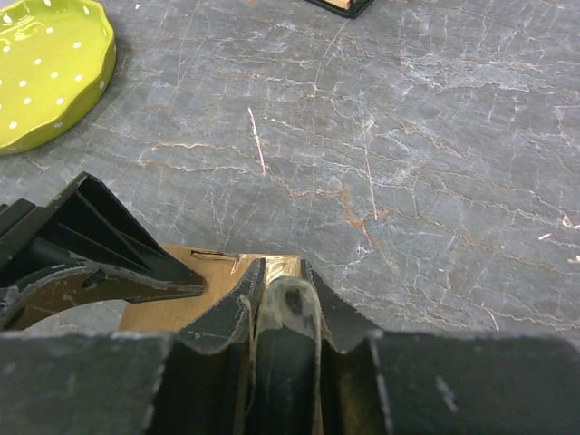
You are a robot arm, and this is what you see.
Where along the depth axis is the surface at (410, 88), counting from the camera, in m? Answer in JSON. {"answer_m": 0.277}
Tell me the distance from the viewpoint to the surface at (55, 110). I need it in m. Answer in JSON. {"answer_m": 0.322}
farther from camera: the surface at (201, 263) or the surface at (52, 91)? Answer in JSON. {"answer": "surface at (52, 91)"}
